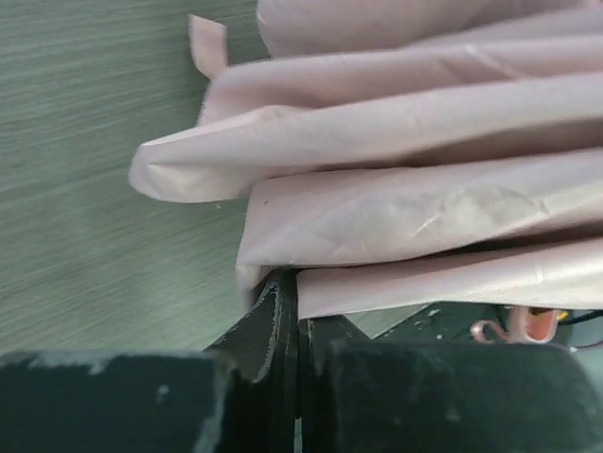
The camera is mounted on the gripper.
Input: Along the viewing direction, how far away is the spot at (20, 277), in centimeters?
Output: 29.6cm
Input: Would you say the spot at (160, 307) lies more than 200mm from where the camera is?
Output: Yes
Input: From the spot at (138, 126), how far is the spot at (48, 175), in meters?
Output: 0.075m
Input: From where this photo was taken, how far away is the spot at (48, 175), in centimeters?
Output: 30.8cm
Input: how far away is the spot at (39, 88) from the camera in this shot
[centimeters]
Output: 30.9cm
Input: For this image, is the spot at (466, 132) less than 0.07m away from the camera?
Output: No
